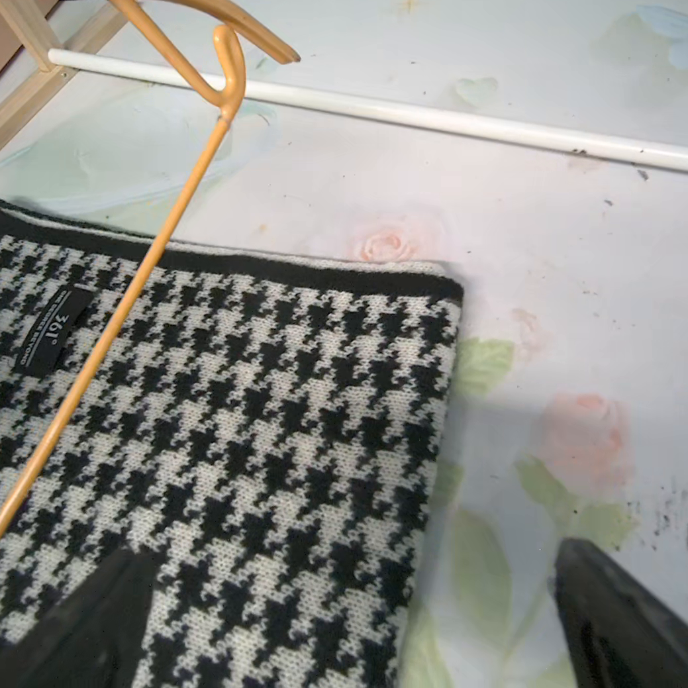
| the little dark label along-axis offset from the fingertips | 16.6 cm. |
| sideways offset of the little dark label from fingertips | Left 17.9 cm. |
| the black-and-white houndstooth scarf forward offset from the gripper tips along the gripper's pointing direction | 10.4 cm. |
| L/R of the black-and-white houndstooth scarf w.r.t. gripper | Left. |
